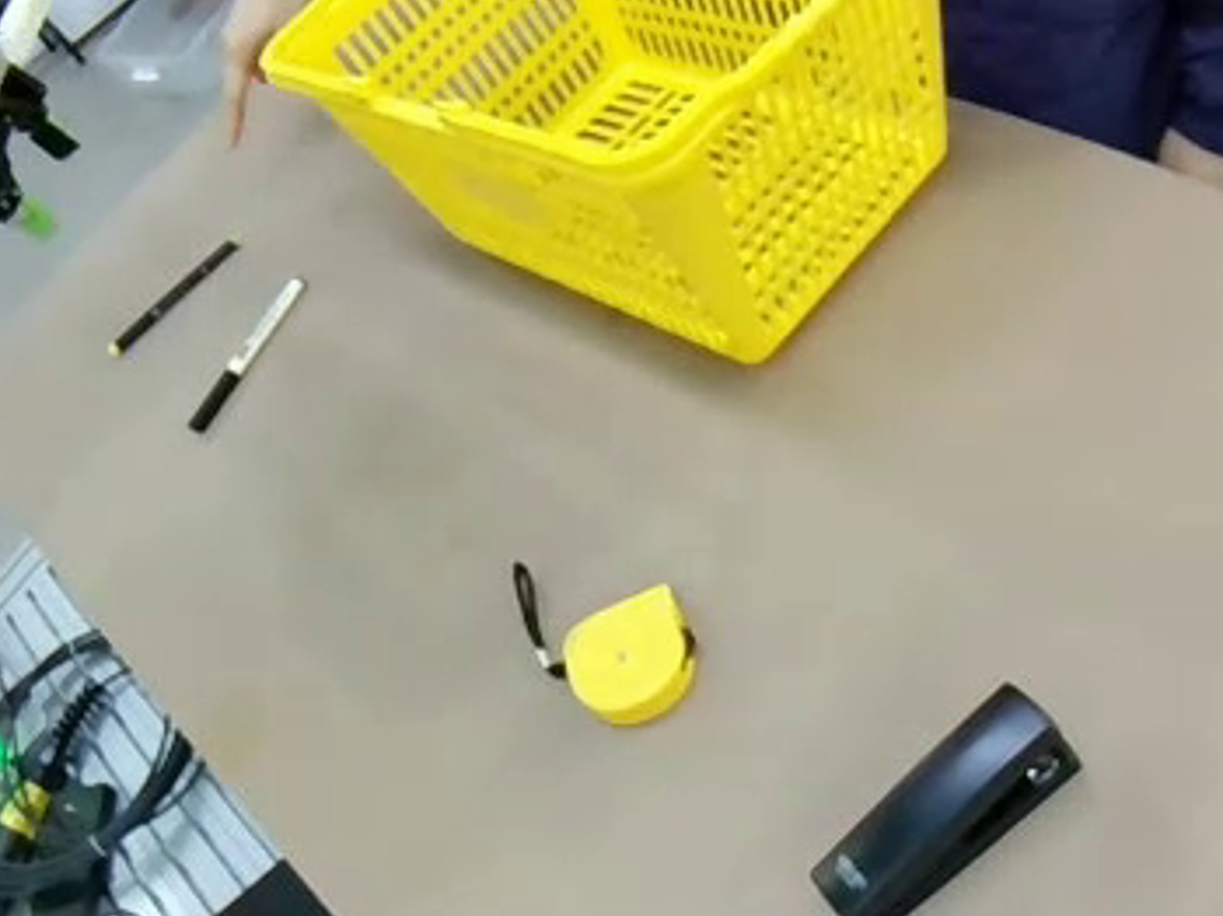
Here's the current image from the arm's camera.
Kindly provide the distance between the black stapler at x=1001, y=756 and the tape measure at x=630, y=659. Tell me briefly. Going straight from the black stapler at x=1001, y=756 to the tape measure at x=630, y=659 covers 18.9 centimeters.
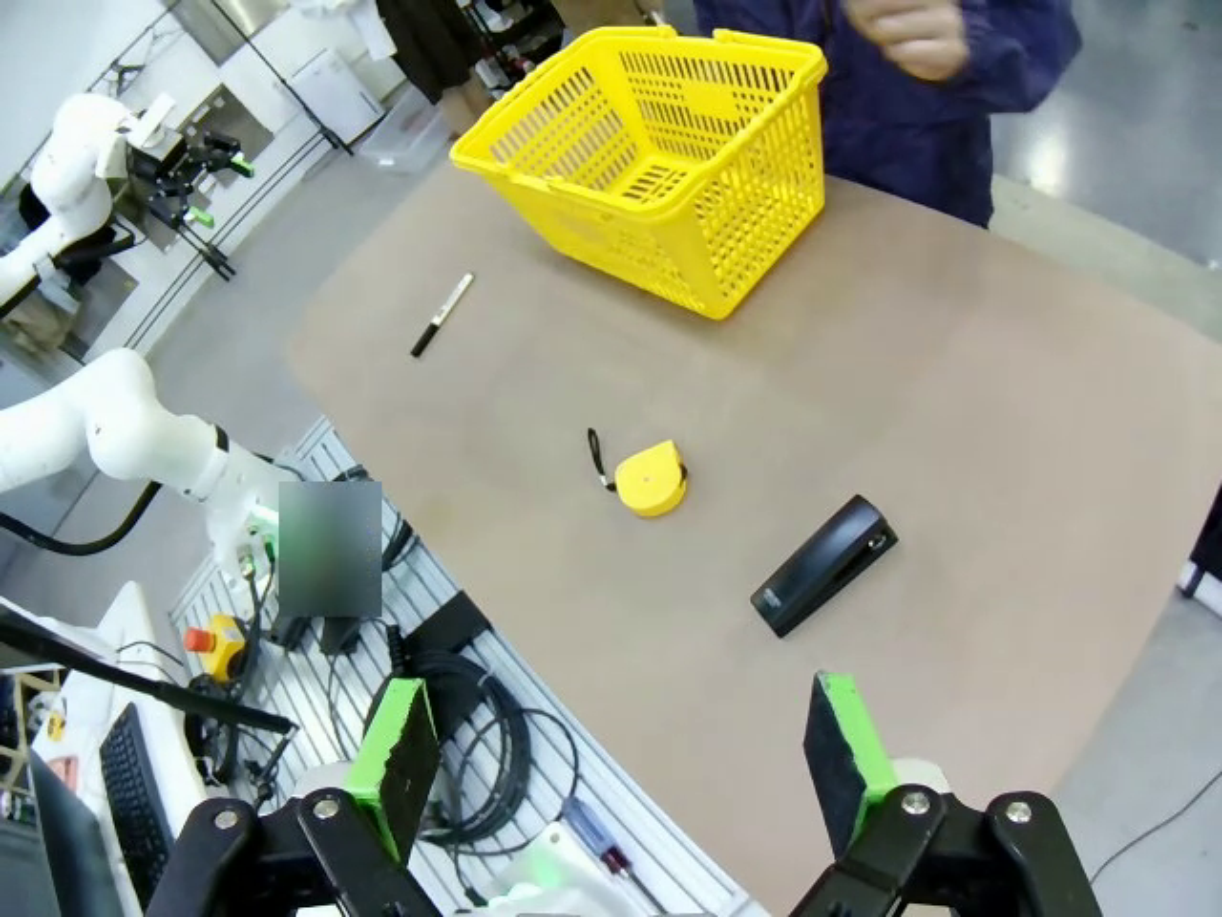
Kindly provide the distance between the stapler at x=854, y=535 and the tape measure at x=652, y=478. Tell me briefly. Going straight from the stapler at x=854, y=535 to the tape measure at x=652, y=478 covers 19.0 centimeters.
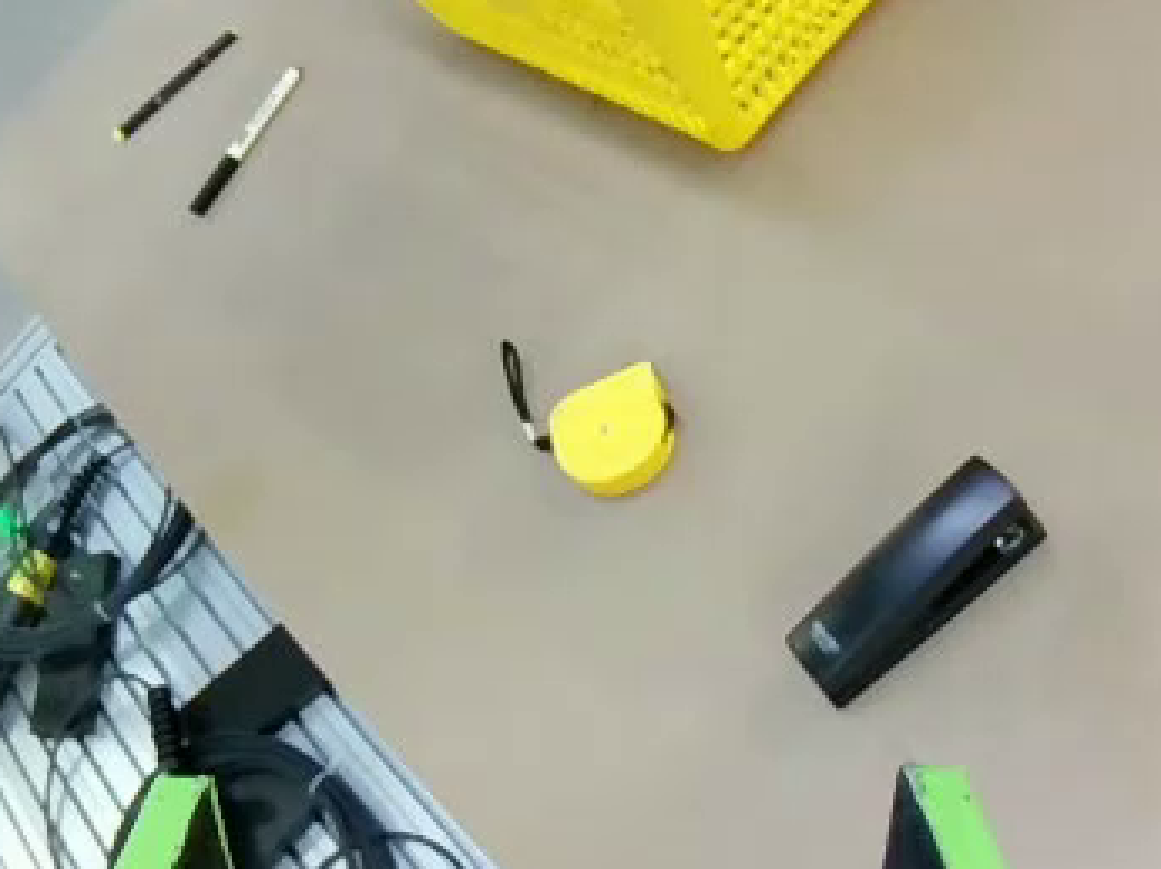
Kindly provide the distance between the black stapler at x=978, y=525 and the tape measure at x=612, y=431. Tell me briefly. Going straight from the black stapler at x=978, y=525 to the tape measure at x=612, y=431 covers 19.3 centimeters.
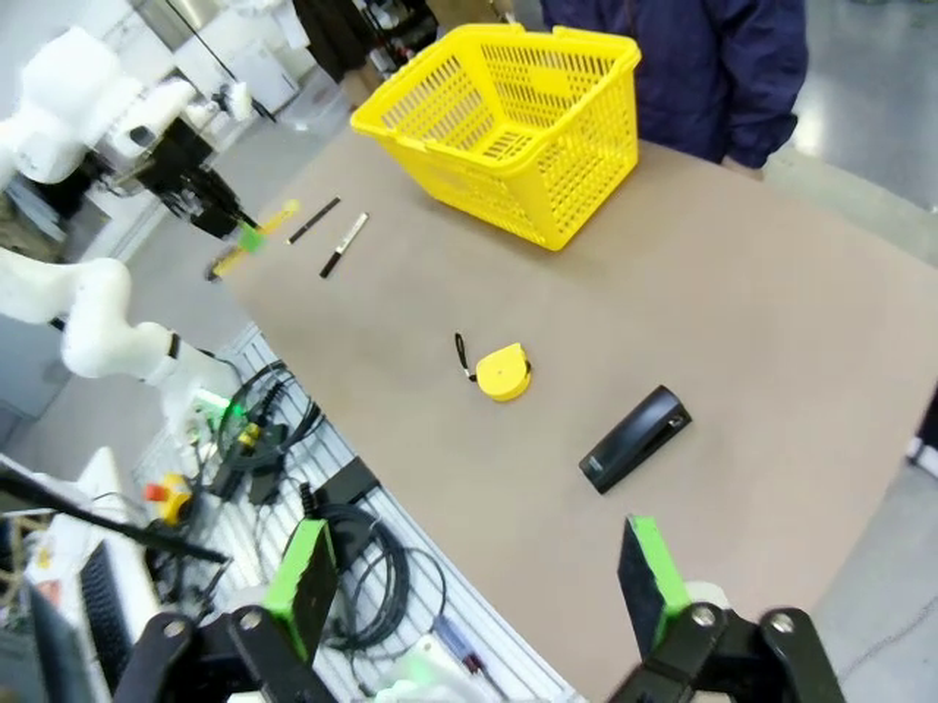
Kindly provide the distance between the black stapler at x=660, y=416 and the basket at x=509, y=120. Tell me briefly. Going straight from the black stapler at x=660, y=416 to the basket at x=509, y=120 covers 59.3 centimeters.
